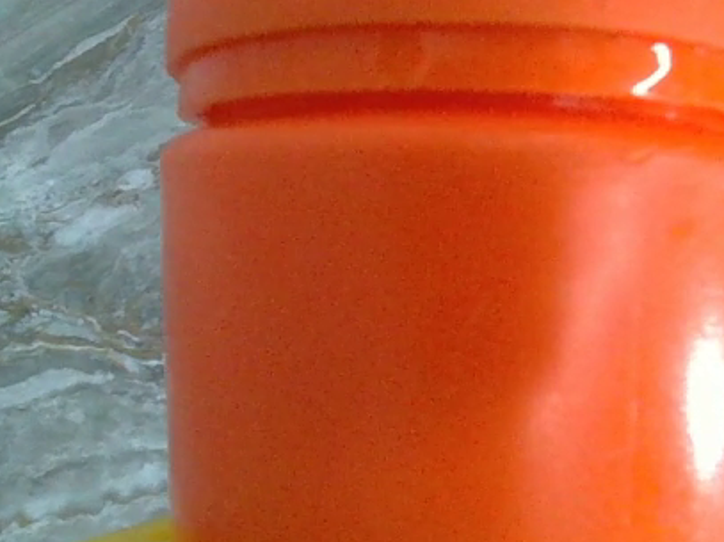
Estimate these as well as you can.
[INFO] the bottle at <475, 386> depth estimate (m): 0.048
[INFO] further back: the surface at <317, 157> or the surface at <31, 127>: surface at <31, 127>
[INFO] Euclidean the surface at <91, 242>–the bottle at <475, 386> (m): 0.325
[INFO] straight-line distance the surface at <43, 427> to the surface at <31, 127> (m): 0.157
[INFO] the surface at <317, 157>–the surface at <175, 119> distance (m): 0.353
